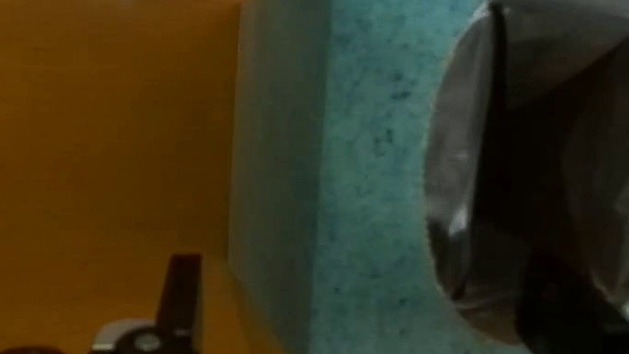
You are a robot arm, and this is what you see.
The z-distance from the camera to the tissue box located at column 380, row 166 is 15.8 cm.
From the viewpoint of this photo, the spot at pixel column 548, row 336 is 15.4 cm away.
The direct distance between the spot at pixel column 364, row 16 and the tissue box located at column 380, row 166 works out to 3.4 cm.
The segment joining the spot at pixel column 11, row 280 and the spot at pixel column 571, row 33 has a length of 22.2 cm.
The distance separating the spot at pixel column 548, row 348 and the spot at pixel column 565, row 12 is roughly 7.5 cm.
